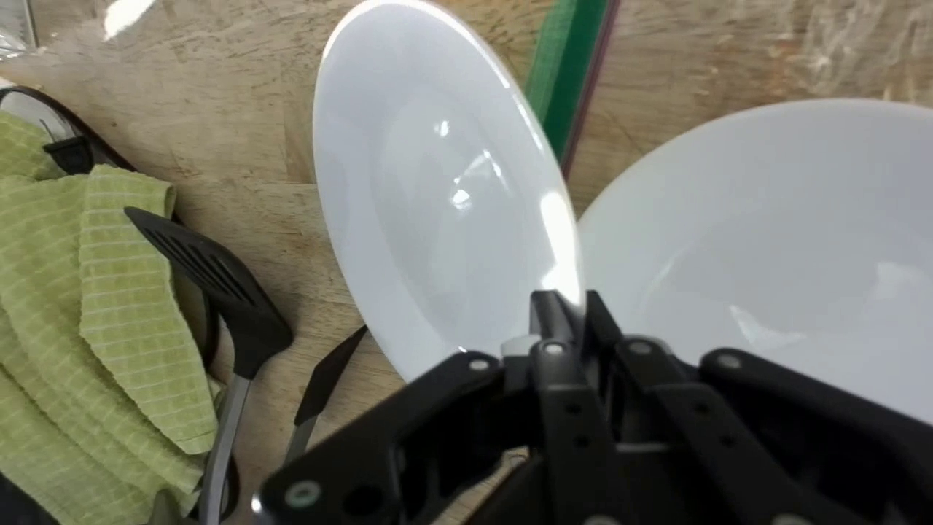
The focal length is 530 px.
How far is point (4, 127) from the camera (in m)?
0.35
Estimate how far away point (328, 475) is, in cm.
8.8
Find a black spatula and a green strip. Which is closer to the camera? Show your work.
Black spatula: pixel (233, 292), depth ≈ 29.5 cm
Green strip: pixel (573, 80), depth ≈ 20.2 cm
Depths: 20.2 < 29.5
Answer: green strip
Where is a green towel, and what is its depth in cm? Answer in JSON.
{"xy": [108, 313], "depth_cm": 32.0}
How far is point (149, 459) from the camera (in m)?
0.34
